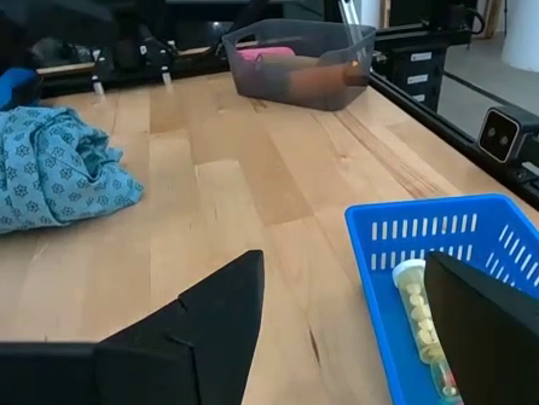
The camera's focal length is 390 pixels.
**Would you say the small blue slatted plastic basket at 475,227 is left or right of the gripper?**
right

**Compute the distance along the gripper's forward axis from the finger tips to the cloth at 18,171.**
~22.2 cm

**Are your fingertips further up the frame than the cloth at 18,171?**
nope

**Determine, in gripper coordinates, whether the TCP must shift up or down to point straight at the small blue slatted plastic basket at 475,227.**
down

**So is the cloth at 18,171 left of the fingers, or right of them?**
left

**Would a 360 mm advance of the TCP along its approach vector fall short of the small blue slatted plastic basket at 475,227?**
nope

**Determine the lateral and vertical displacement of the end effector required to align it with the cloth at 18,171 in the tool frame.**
left by 25.7 cm / down by 3.5 cm

